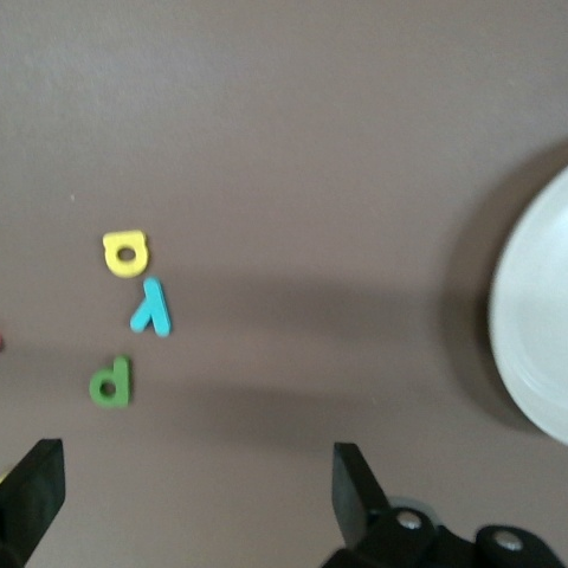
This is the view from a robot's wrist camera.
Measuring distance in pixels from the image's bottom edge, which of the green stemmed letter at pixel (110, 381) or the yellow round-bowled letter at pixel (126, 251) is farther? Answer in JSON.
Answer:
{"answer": "the yellow round-bowled letter"}
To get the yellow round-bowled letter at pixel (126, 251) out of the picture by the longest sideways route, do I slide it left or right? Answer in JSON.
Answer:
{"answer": "right"}
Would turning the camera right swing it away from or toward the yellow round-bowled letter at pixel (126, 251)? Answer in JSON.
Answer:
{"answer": "away from"}
